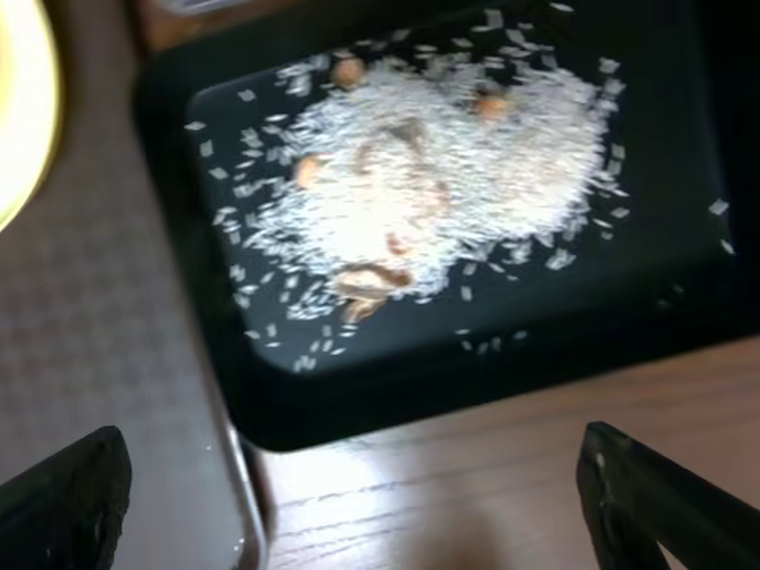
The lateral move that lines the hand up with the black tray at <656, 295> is 15.8cm right.
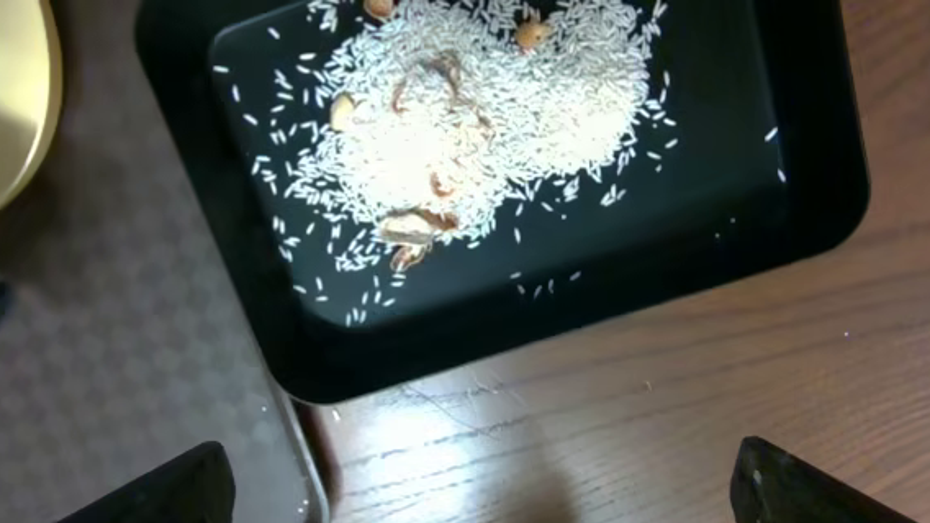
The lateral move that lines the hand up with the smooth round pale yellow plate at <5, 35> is 21.2cm left.
